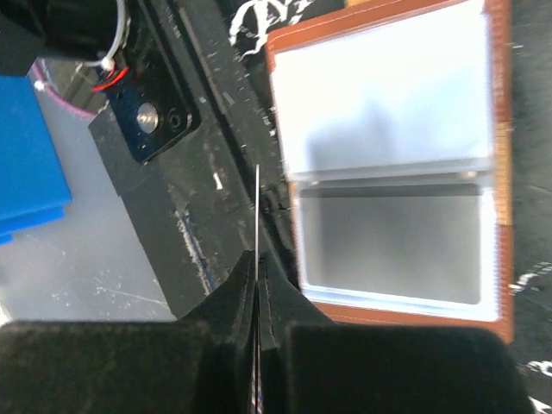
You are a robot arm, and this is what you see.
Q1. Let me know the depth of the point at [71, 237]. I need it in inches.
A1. Close to 14.3 inches.

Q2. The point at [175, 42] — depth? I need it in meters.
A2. It's 0.240 meters away.

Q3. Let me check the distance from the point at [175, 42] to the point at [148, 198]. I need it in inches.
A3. Just about 4.5 inches.

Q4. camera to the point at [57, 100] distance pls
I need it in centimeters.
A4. Depth: 31.5 centimeters.

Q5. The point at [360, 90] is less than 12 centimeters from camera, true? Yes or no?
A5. No.

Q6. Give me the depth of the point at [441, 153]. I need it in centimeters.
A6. About 16.2 centimeters.

